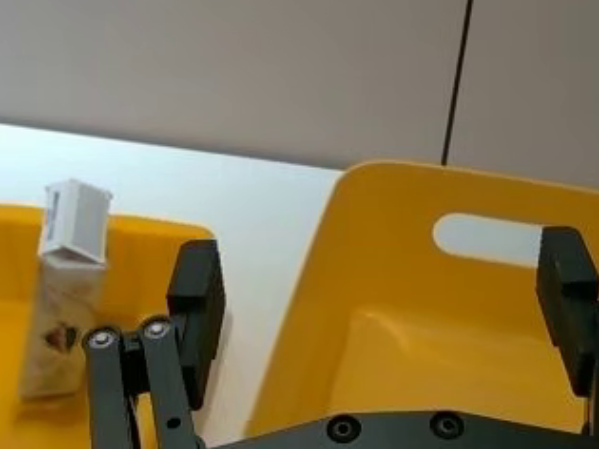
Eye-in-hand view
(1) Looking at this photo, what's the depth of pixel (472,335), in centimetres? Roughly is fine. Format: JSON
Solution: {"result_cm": 49}
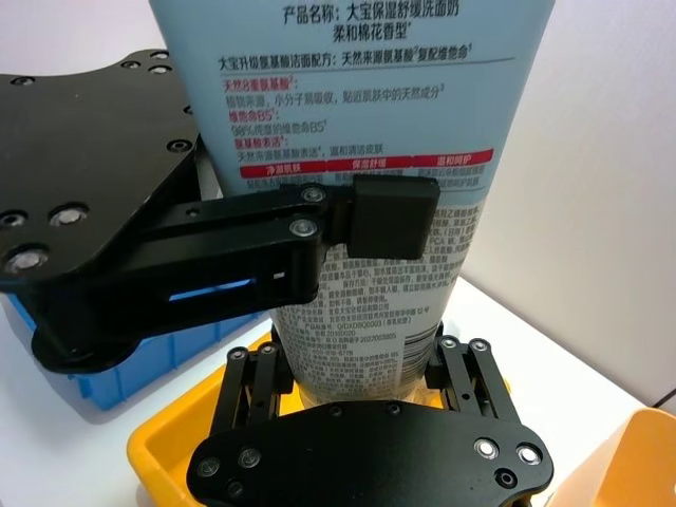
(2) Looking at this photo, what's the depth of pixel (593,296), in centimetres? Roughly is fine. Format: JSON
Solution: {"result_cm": 47}
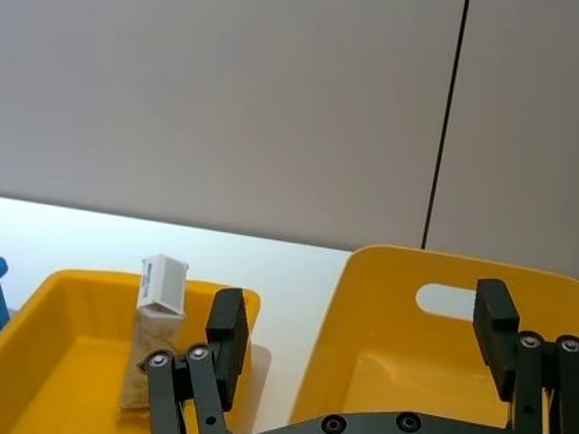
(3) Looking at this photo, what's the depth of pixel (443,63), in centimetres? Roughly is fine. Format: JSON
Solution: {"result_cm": 51}
